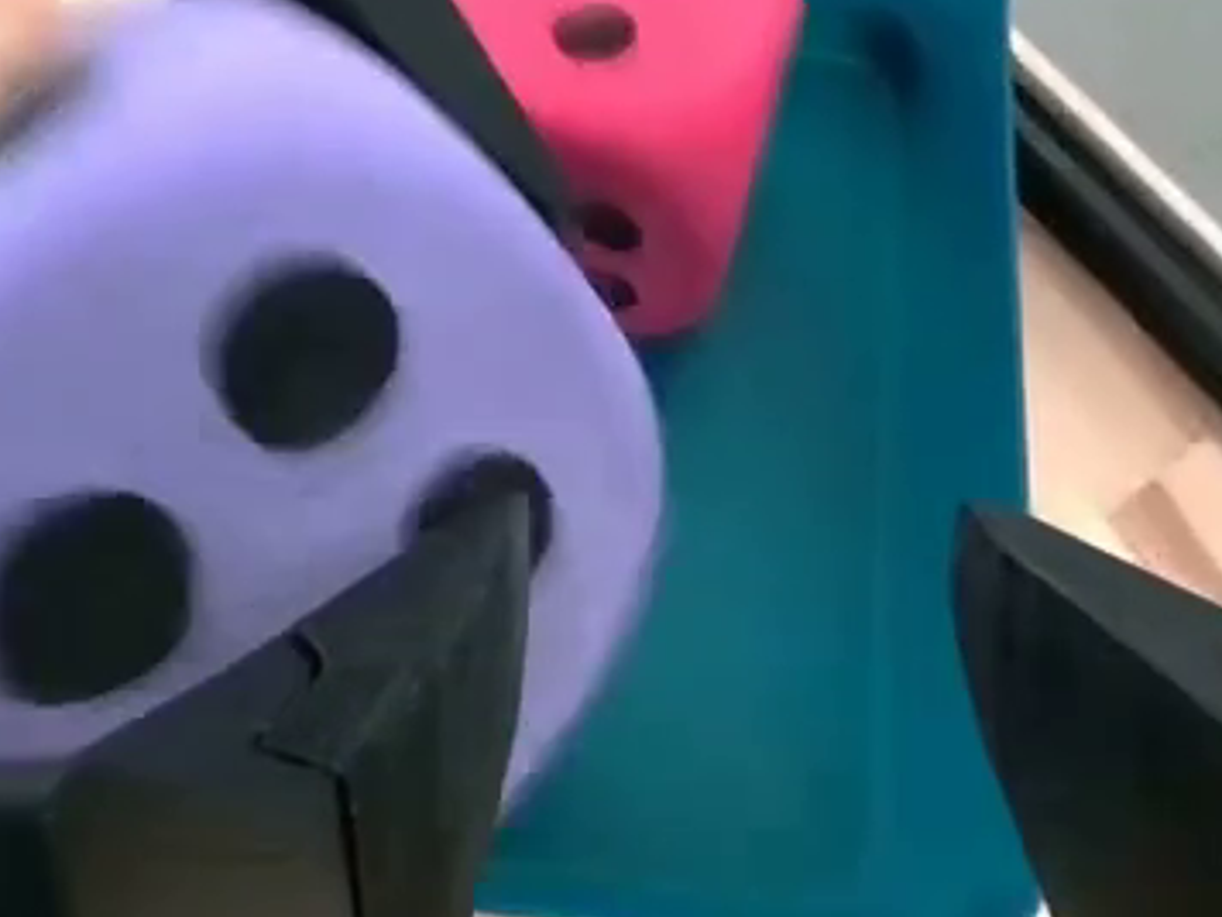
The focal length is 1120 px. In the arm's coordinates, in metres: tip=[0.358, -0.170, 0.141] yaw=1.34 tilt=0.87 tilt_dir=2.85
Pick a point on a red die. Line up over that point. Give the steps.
Red die: pixel (612, 46)
Going straight down, the gripper lands at: (634, 784)
Gap right in the image ≈ -0.012 m
Gap up in the image ≈ 0.134 m
Image right, in the arm's axes = (cos(yaw), sin(yaw)) = (cos(1.34), sin(1.34)) = (0.229, 0.973)
Image up, in the arm's axes = (-sin(yaw), cos(yaw)) = (-0.973, 0.229)
Move = gap right × image right + gap up × image up = -0.012 × (0.229, 0.973) + 0.134 × (-0.973, 0.229) = (-0.133, 0.019) m
Goal = tip + move = (0.358, -0.170) + (-0.133, 0.019) = (0.225, -0.151) m
Length of the move = √((-0.133)² + 0.019²) = 0.134 m
Lined up to begin with (within 0.02 m)? 0.134 ≥ 0.02, so no
